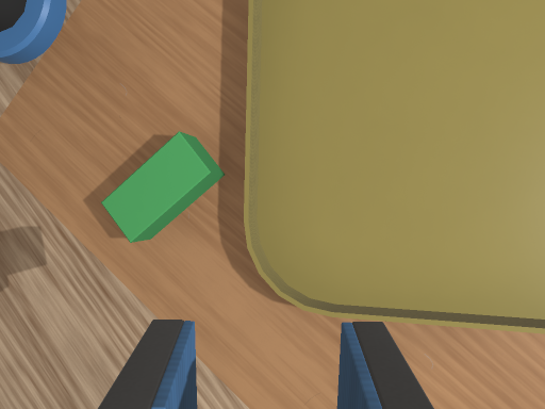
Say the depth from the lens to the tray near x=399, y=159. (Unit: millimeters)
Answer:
roughly 300 mm
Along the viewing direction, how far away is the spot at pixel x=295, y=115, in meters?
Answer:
roughly 0.315 m
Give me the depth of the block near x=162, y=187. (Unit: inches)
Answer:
roughly 12.1 in
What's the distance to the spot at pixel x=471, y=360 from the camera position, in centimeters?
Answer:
roughly 29.4 cm
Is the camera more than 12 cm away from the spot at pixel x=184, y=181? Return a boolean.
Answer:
true
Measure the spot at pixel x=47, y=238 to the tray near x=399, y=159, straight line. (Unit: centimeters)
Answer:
roughly 27.2 cm
